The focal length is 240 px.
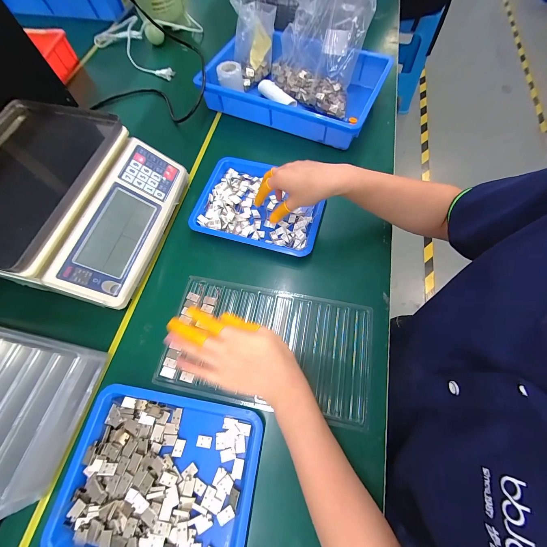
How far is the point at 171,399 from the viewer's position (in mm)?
314

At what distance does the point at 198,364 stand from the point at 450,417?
0.26 metres

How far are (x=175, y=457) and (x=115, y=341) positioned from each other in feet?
0.60

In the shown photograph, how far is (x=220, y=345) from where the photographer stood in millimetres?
288

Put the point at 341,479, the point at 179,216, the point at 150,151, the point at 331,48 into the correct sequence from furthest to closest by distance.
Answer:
1. the point at 331,48
2. the point at 179,216
3. the point at 150,151
4. the point at 341,479

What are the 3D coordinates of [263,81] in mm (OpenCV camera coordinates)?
(-24, -436, 556)

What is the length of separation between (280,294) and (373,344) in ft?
0.51

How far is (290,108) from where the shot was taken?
466 millimetres

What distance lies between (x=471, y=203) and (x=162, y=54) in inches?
34.55

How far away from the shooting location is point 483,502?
0.17 metres

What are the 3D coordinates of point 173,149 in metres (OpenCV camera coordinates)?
(-0.239, -0.298, 0.586)

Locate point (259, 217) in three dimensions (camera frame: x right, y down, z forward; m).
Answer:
(-0.026, -0.102, 0.443)

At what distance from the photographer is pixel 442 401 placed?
0.22 metres

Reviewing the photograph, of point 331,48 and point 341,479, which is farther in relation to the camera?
point 331,48

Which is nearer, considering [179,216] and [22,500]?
[22,500]

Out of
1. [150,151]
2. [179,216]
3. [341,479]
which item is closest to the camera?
[341,479]

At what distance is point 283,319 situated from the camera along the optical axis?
37.5cm

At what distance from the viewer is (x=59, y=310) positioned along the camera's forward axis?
409 mm

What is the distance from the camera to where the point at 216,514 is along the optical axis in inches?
11.02

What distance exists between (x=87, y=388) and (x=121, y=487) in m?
0.12

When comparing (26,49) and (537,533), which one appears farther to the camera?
(26,49)

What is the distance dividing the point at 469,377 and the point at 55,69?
100.4 cm

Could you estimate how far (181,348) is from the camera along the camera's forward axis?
305 mm
